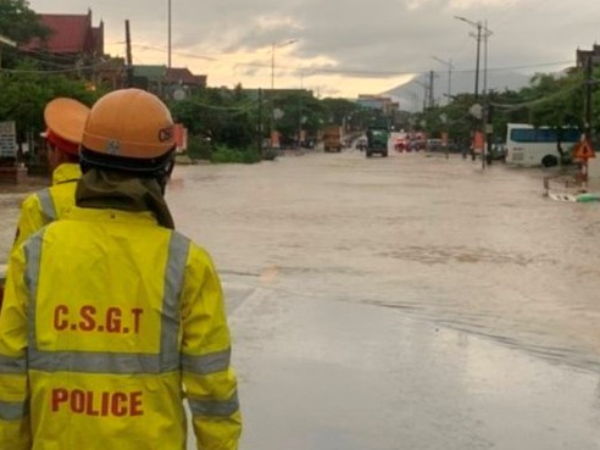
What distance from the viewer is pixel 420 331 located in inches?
389

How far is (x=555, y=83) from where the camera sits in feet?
253

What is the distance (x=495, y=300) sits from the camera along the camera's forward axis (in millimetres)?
12282

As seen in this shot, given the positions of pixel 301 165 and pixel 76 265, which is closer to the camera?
pixel 76 265

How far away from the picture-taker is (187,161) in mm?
69960

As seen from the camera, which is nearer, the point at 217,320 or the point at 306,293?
the point at 217,320

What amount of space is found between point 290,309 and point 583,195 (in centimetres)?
2441

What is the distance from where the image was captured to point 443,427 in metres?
6.32

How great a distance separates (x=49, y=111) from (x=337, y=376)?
12.9 feet

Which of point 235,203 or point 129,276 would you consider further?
point 235,203

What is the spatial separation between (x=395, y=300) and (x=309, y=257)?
4396 millimetres

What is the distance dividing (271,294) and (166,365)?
373 inches

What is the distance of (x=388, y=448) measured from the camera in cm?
580

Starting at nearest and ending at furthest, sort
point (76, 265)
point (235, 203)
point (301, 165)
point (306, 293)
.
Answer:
point (76, 265), point (306, 293), point (235, 203), point (301, 165)

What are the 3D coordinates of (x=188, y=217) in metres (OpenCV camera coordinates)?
(-2.49, -0.16, 23.58)

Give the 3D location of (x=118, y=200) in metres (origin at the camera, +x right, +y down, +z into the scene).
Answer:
(-0.45, -0.06, 2.62)

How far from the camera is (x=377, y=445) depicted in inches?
230

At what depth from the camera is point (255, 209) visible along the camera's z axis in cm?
2680

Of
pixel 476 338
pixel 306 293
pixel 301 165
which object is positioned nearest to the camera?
pixel 476 338

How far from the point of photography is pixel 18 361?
2585 millimetres

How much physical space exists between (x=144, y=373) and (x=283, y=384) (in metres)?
4.83

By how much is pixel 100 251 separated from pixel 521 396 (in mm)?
5215

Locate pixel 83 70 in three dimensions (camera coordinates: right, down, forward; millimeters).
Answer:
(-14478, -10368, 70552)
